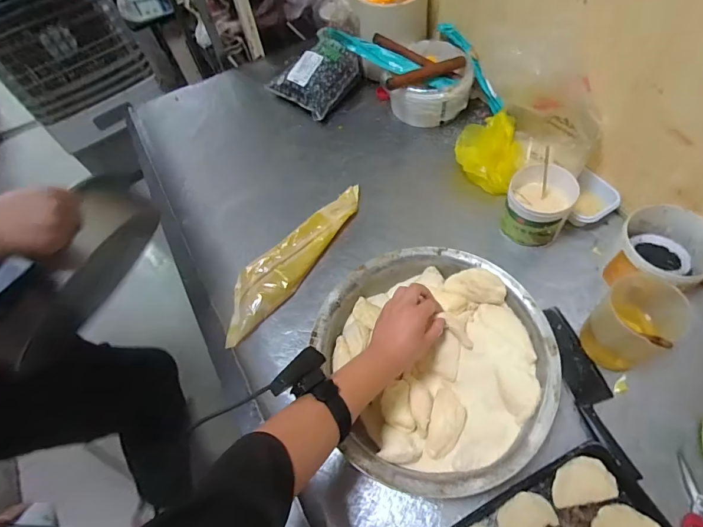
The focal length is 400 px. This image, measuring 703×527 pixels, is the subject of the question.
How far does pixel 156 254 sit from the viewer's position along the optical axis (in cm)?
179.9

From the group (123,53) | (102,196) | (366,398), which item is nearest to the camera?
(366,398)

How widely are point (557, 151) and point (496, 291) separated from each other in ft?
1.22

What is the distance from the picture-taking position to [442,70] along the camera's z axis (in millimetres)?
987

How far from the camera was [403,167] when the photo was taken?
37.99 inches

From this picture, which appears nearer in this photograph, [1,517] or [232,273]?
[232,273]

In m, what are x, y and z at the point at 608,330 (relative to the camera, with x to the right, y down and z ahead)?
(0.395, 0.102, 0.590)

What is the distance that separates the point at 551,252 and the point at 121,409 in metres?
1.08

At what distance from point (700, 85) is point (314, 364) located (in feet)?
2.26

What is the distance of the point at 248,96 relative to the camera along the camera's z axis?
3.880ft

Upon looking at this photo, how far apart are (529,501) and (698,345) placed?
406 millimetres

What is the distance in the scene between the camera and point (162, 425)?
1.17m

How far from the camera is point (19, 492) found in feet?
4.60

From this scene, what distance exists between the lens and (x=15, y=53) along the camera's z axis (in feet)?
4.94

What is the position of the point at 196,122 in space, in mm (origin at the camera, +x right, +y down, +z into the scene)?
(-422, -386, 1131)

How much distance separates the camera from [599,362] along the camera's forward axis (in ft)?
2.16

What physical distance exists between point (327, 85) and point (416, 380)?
775 millimetres

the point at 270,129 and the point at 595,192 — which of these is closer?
the point at 595,192

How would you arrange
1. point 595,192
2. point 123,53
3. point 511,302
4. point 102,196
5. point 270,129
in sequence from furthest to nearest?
point 123,53, point 270,129, point 595,192, point 511,302, point 102,196

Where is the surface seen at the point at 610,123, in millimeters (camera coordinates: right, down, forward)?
(491, -265, 731)

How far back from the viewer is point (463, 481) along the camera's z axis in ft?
1.68

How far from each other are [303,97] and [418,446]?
876 mm

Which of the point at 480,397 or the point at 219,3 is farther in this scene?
the point at 219,3
